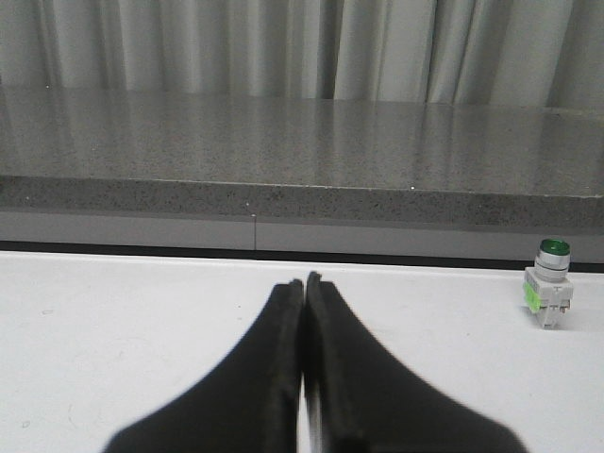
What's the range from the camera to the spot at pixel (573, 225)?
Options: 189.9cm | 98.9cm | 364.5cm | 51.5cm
51.5cm
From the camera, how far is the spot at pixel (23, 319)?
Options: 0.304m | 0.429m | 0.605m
0.429m
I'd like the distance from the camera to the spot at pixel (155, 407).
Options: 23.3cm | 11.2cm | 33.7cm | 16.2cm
33.7cm
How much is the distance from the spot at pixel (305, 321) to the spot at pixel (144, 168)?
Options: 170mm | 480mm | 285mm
480mm
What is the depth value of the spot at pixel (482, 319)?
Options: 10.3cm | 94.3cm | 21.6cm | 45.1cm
45.1cm
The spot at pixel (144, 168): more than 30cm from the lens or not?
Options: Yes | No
Yes
